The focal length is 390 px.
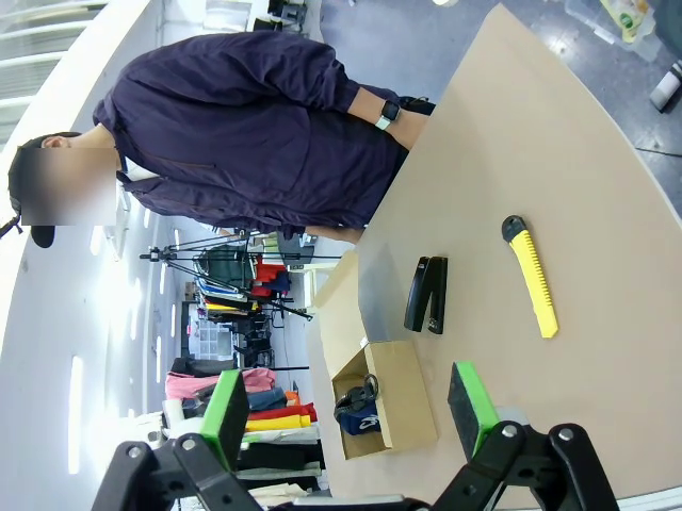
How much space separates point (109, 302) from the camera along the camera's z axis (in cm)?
396.5

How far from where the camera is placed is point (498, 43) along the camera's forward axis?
42.9 centimetres

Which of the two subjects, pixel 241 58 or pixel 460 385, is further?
pixel 241 58

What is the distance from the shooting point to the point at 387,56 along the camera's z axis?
2.49 meters

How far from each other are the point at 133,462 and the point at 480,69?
0.56 metres

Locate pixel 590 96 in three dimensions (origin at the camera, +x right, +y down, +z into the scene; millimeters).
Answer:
(254, -168, 313)

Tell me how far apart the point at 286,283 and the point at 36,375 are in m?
3.19

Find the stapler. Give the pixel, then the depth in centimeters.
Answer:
[428,295], 55.8 centimeters

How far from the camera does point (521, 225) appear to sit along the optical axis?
40.4 cm

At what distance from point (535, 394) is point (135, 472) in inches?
16.50

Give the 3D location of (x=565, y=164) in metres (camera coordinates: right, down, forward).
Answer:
(0.235, -0.102, 0.353)

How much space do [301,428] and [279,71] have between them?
6.306ft

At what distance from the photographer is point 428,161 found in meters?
0.61

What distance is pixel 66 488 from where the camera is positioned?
2.16 meters

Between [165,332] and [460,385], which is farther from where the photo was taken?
[165,332]

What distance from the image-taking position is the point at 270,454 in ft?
6.56

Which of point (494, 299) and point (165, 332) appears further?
point (165, 332)

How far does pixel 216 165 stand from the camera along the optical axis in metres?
0.70
